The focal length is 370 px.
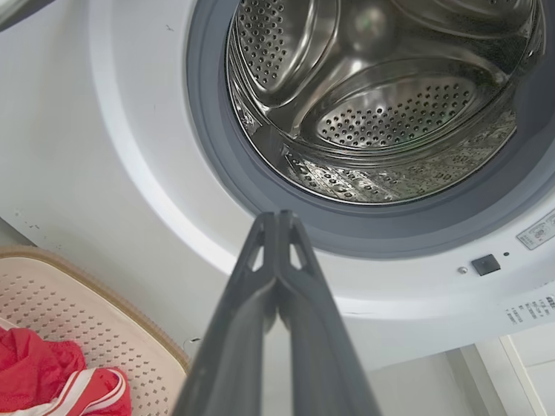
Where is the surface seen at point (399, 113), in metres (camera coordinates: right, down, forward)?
(0.235, -0.183, 0.699)

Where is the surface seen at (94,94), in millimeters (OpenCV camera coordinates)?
(-168, -104, 335)

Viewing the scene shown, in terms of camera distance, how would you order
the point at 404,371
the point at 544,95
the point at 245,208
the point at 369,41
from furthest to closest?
the point at 404,371
the point at 369,41
the point at 245,208
the point at 544,95

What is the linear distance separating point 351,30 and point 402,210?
371mm

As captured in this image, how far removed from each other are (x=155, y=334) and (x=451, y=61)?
632mm

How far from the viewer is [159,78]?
1.097 feet

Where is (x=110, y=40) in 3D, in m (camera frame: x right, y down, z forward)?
(-0.147, -0.148, 0.319)

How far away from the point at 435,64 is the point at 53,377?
721 mm

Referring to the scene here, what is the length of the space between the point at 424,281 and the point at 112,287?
40.7cm

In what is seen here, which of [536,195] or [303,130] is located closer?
[536,195]

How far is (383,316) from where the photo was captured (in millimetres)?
429

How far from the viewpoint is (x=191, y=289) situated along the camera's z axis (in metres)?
0.474

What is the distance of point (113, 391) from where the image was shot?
43.5cm

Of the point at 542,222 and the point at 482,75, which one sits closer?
the point at 542,222

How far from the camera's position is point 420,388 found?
1237mm

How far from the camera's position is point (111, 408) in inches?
16.90

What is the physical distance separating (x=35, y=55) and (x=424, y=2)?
549mm

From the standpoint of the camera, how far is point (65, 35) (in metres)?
0.307

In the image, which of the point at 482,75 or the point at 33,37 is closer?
the point at 33,37

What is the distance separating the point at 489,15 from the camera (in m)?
0.557

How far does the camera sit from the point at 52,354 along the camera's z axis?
42.0 centimetres

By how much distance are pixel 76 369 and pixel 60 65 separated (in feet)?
1.107

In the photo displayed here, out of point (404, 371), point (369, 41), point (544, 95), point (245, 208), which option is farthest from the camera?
point (404, 371)
